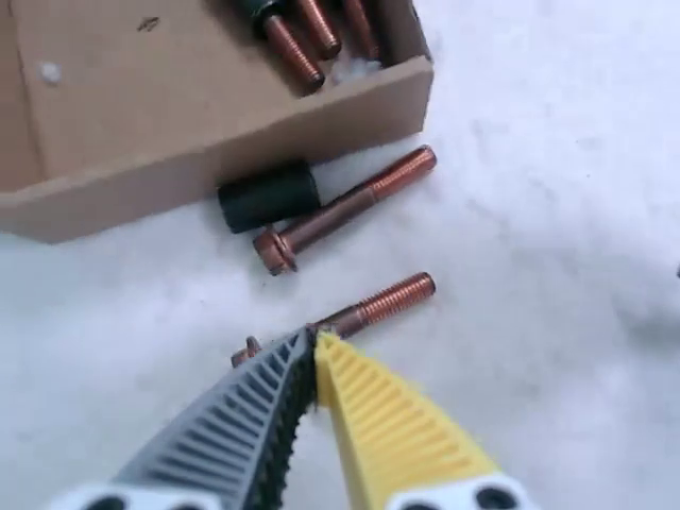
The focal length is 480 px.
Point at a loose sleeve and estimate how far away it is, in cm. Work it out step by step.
Pixel: (268, 197)
Endpoints: (223, 211), (315, 182)
Apparent span = √((315 − 223)² + (211 − 182)²) = 96 px
True span ≈ 4.2 cm
Depth = focal length × true span ÷ apparent span = 480 × 4.2 ÷ 96 = 21.0 cm
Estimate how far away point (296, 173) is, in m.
0.210
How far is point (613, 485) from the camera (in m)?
0.229
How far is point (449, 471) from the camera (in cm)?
8.6
